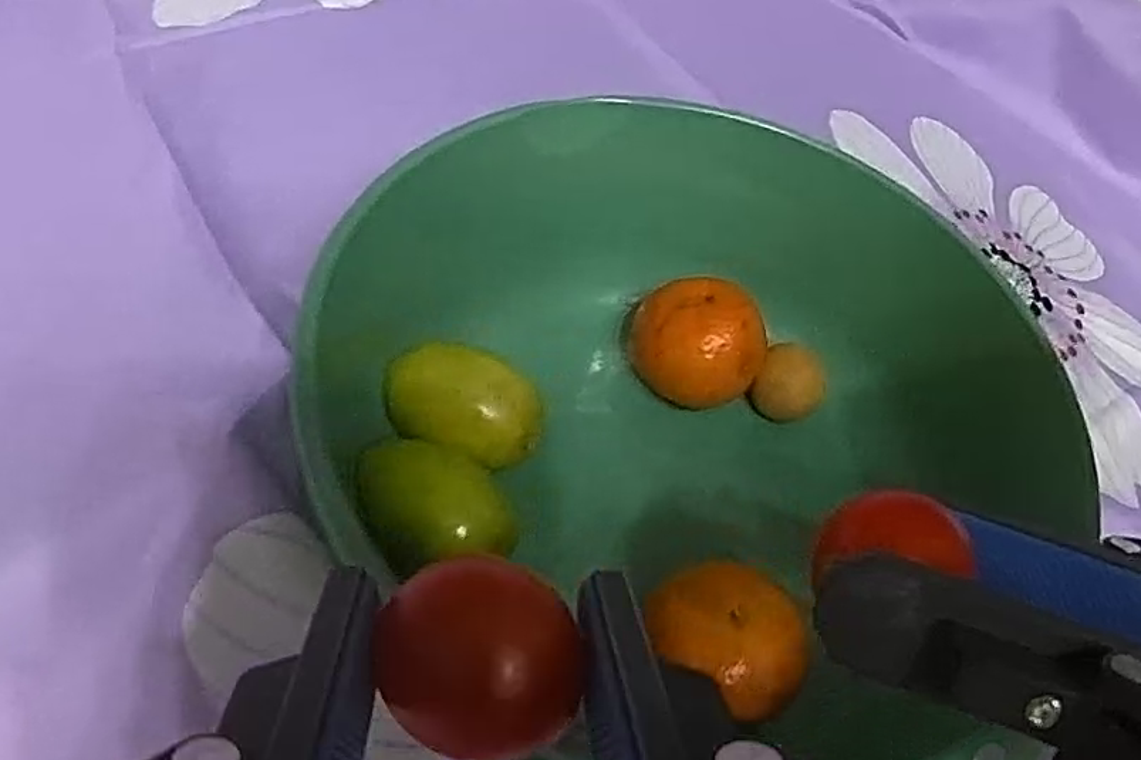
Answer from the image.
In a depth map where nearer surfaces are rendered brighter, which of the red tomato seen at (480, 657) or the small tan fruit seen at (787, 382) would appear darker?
the small tan fruit
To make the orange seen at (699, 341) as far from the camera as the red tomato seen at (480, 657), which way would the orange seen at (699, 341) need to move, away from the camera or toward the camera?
toward the camera
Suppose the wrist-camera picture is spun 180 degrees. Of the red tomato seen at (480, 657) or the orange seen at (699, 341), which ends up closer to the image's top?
the red tomato
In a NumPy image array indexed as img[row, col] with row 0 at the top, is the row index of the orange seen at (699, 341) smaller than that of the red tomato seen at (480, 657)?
yes
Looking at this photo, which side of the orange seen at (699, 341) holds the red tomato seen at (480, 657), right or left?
left
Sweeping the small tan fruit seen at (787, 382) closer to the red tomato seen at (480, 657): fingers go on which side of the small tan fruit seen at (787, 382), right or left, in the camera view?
right
